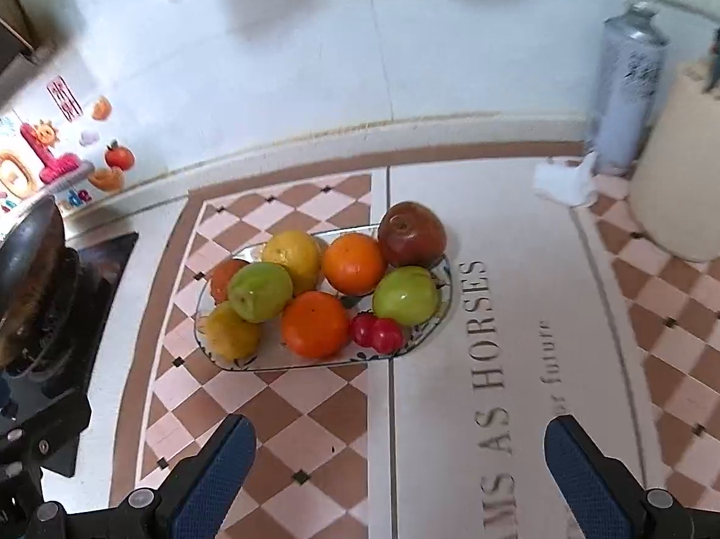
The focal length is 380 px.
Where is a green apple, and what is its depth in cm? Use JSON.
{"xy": [260, 292], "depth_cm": 32.1}
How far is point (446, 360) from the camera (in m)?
0.358
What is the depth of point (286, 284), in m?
0.338
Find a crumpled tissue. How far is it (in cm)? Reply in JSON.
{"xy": [564, 180], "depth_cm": 43.9}
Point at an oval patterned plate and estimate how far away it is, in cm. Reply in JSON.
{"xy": [432, 326], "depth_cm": 34.5}
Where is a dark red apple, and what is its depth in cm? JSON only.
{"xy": [411, 233], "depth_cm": 34.0}
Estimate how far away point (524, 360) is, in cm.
34.8
